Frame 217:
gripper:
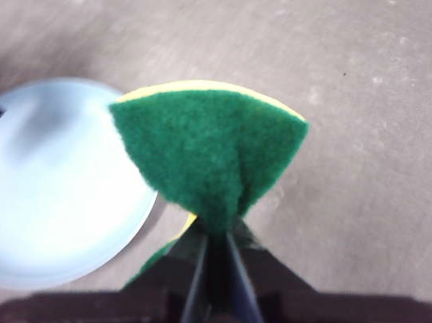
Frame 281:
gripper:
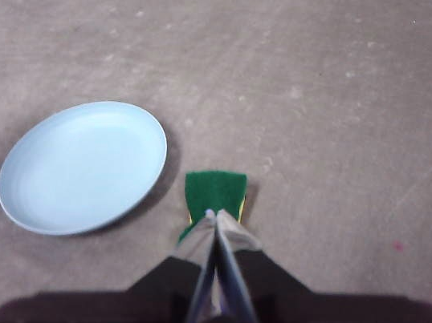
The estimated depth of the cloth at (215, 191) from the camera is 37.6 cm.
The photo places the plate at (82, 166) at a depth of 45.1 cm.
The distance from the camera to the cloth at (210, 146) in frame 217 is 10.2 cm.
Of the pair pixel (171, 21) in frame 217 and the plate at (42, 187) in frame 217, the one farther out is pixel (171, 21) in frame 217.
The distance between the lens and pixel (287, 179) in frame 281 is 41.7 cm.
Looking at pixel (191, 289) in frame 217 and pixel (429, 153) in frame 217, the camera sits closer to pixel (191, 289) in frame 217.
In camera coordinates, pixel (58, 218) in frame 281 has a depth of 40.3 cm.
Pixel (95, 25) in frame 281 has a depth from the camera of 68.3 cm.
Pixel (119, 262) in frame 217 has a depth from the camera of 32.9 cm.
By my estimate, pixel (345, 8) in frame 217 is 49.5 cm from the camera.
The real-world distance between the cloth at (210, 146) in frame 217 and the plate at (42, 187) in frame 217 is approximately 29.2 cm.
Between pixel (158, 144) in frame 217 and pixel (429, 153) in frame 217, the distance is 39.6 cm.
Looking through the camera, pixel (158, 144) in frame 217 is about 10.4 cm away.
